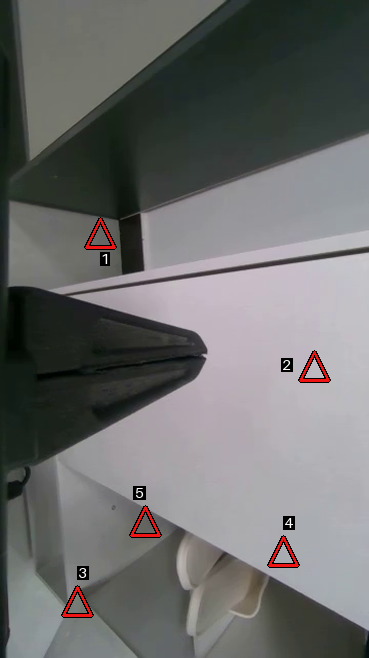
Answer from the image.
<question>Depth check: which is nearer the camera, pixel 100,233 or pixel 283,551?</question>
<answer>Pixel 283,551.</answer>
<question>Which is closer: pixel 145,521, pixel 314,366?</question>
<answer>Pixel 314,366.</answer>
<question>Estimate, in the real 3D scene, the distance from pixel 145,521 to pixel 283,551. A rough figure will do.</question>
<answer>About 44 cm.</answer>
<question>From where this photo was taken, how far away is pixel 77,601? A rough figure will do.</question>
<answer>About 51 cm.</answer>
